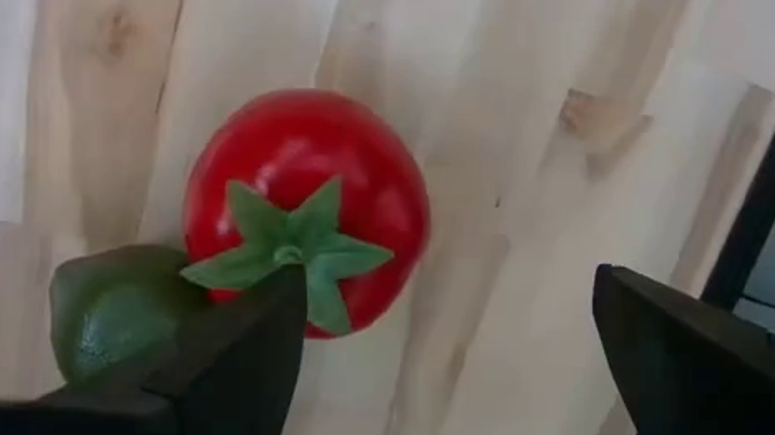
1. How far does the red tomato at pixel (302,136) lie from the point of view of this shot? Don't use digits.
fourteen centimetres
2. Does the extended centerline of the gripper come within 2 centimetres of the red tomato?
no
